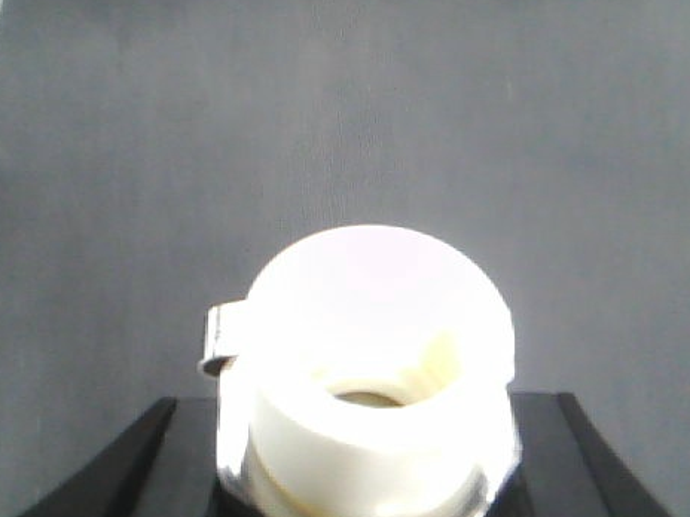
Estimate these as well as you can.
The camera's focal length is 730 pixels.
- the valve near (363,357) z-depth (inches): 4
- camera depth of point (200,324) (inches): 20
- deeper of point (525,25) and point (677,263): point (525,25)
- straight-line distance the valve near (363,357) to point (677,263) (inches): 17
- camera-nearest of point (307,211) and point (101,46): point (307,211)
